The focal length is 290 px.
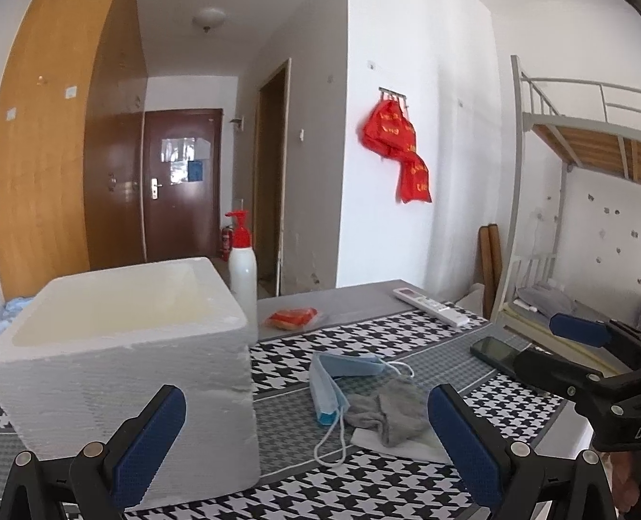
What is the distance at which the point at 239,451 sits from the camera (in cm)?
17.1

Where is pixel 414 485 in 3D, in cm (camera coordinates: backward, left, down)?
(-19.6, -8.9, 19.7)

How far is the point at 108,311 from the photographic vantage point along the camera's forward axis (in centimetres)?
23.5

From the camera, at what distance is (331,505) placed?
177 millimetres

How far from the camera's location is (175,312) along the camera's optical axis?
0.273m

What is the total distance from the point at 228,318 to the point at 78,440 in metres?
0.130

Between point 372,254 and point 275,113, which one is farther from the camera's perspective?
point 275,113

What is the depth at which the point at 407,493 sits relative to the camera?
0.187 metres

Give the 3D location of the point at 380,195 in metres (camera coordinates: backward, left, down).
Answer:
(-1.599, -0.332, -0.363)

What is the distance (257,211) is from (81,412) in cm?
281.1

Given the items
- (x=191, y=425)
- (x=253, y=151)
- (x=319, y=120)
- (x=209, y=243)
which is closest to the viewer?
(x=191, y=425)

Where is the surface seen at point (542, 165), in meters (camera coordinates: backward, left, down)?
(-1.767, -1.758, -0.822)

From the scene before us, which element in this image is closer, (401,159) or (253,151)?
(401,159)

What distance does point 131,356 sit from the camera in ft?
0.398

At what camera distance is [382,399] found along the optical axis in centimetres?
29.1

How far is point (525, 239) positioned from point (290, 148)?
6.463 ft

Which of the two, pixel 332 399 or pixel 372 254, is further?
pixel 372 254

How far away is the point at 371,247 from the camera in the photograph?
65.20 inches

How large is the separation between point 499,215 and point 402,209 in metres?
1.215

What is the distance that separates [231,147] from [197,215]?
3.292ft

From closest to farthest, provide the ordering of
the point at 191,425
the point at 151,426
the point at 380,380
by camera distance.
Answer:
the point at 151,426 < the point at 191,425 < the point at 380,380

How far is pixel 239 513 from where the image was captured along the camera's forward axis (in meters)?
0.160

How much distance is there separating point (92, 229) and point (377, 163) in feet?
5.014
